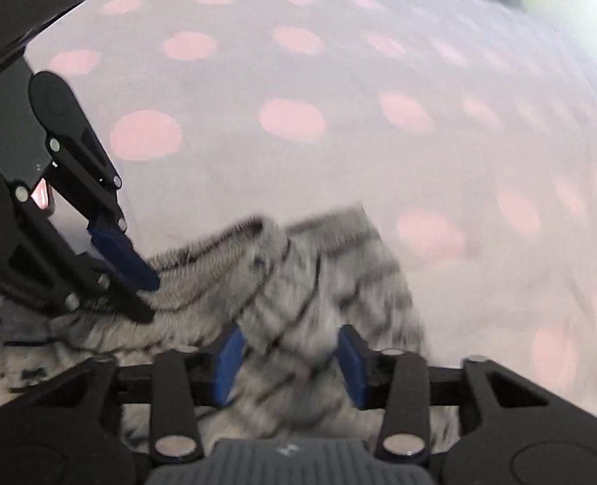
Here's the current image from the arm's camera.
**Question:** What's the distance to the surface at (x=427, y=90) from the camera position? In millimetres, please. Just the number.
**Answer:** 492

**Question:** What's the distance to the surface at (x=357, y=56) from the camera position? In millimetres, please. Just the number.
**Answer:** 497

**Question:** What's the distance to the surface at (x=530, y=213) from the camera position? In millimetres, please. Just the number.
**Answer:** 409

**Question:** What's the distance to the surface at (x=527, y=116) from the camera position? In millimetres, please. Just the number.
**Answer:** 544

